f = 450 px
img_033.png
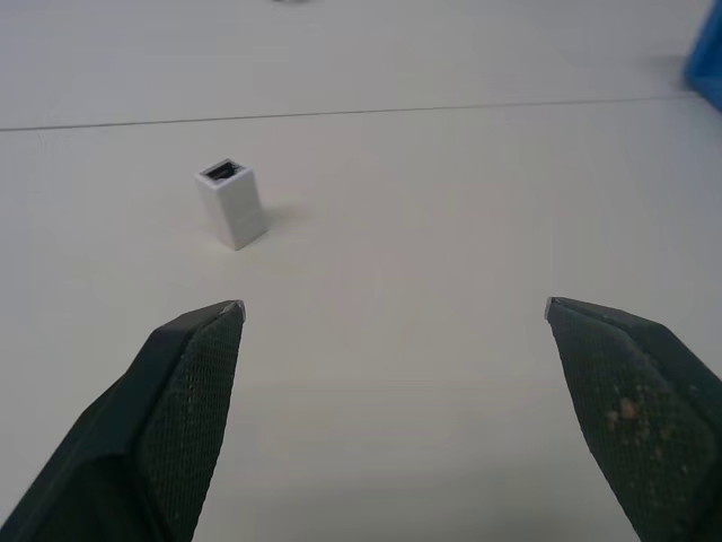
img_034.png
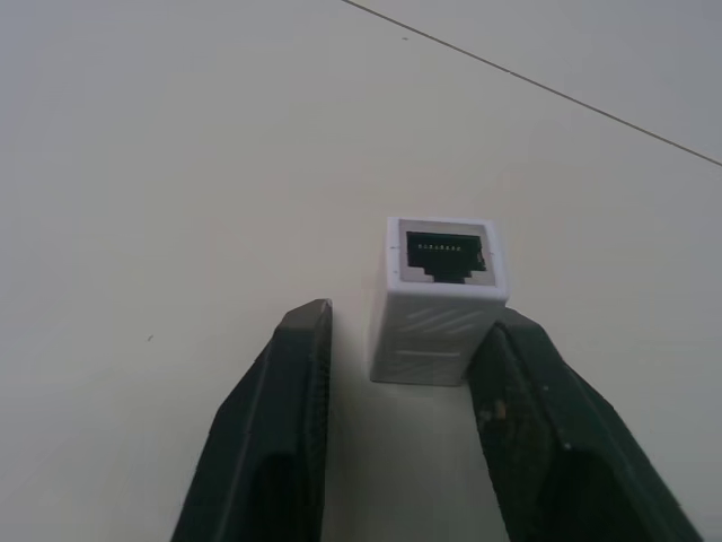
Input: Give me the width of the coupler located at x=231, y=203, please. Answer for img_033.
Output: 2.3 centimeters
